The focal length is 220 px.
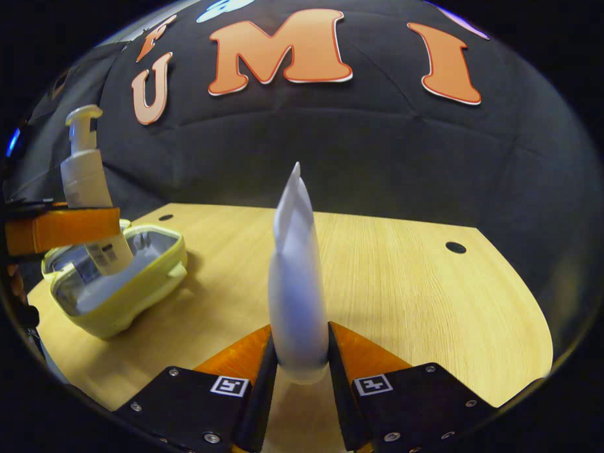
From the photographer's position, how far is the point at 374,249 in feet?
1.324

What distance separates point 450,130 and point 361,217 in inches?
13.89

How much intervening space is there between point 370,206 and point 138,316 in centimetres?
57.5

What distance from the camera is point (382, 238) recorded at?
0.441m

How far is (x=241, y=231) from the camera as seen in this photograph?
1.578 feet

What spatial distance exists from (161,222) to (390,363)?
2.224 feet

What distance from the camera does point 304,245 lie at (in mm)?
105

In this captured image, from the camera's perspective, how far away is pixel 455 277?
304mm

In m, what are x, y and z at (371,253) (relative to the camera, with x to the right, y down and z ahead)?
(0.136, 0.058, 0.392)

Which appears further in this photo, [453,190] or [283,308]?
[453,190]

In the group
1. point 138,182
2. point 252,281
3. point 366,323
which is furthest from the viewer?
point 138,182

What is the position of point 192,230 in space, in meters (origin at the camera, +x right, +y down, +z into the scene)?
(-0.282, 0.011, 0.489)

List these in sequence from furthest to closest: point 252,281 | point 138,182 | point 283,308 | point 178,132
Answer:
point 138,182
point 178,132
point 252,281
point 283,308

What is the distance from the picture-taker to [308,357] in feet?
0.321

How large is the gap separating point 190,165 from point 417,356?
728 millimetres

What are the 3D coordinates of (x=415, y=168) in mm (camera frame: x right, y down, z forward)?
(269, -157, 427)

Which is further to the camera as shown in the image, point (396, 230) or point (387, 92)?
point (396, 230)

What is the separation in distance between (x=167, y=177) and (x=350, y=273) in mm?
663

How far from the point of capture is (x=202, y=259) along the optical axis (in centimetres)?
37.7

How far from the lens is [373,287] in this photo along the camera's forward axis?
303 millimetres

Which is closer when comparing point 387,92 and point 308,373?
point 308,373

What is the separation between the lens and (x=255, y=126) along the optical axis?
44.8 cm

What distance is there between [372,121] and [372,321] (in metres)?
0.431
